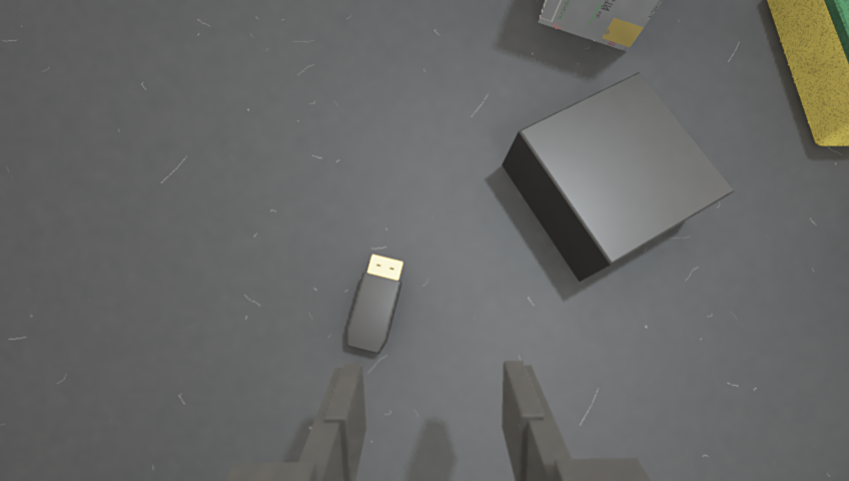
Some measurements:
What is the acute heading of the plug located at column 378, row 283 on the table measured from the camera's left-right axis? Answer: 77 degrees.
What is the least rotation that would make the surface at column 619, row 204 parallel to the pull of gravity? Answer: 90 degrees.
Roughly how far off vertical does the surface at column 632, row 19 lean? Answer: 0 degrees.
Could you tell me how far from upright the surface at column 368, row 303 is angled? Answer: 90 degrees.
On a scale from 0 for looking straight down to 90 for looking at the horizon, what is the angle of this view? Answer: 18 degrees.
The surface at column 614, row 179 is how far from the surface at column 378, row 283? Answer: 11 cm.
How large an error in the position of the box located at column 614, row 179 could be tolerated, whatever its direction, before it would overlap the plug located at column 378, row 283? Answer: 7 cm.
